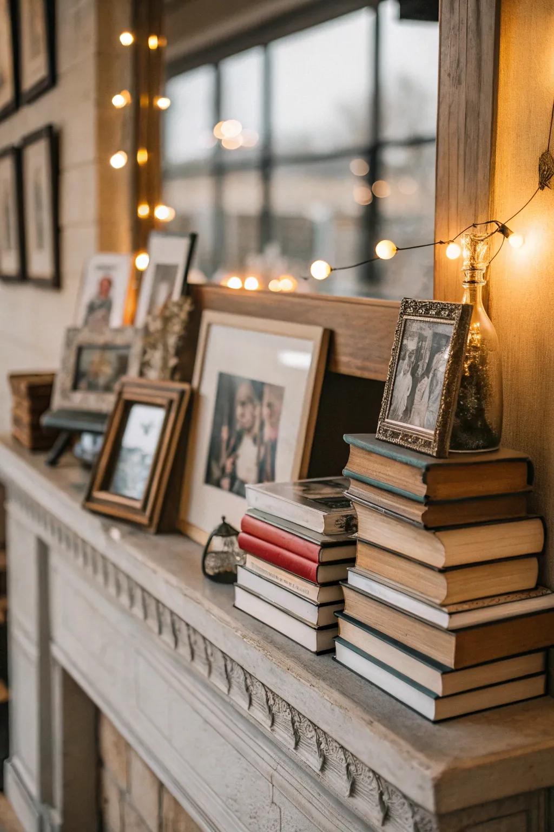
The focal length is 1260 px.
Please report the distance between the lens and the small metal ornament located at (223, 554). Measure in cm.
186.0 centimetres

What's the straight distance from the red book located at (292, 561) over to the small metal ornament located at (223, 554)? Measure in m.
0.270 metres

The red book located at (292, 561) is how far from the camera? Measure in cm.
160.9 centimetres

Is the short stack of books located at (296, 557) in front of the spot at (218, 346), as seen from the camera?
Yes

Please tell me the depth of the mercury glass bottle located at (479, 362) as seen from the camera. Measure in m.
1.490 metres

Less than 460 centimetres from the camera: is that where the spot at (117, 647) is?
Yes

